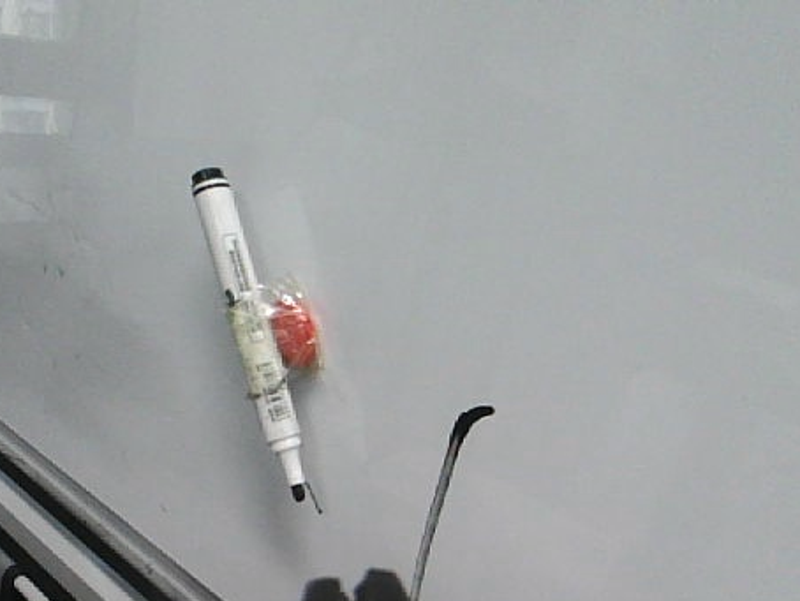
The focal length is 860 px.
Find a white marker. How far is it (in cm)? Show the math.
Position in the image: (266, 374)
Edges: (207, 170), (301, 498)
Size in pixels = sqrt((301 - 207)^2 + (498 - 170)^2) = 341 px
True size ≈ 13.5 cm
Depth = focal length * true size / size in pixels = 860 * 13.5 / 341 = 34.0 cm
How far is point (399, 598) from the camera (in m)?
0.104
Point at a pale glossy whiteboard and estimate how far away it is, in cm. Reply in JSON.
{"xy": [619, 224], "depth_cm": 25.0}
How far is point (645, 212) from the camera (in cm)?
24.4
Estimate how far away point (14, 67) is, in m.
0.471
